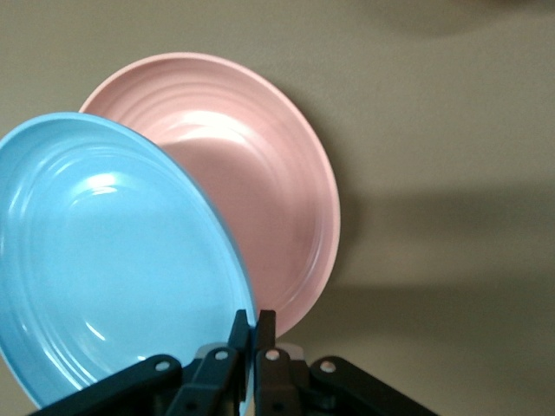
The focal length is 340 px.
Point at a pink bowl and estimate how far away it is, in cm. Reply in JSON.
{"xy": [228, 126], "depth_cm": 22.3}
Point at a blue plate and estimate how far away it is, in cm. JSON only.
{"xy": [122, 270], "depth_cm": 17.3}
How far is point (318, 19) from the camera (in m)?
0.208
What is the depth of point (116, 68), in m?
0.249
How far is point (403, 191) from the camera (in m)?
0.210
